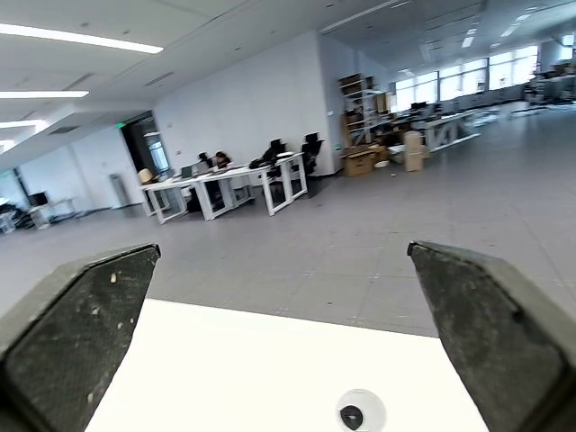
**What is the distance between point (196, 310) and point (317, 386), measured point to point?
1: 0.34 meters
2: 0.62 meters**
1

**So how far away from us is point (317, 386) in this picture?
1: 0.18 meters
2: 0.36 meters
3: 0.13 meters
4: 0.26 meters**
2

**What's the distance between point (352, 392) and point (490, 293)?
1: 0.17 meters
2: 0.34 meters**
2

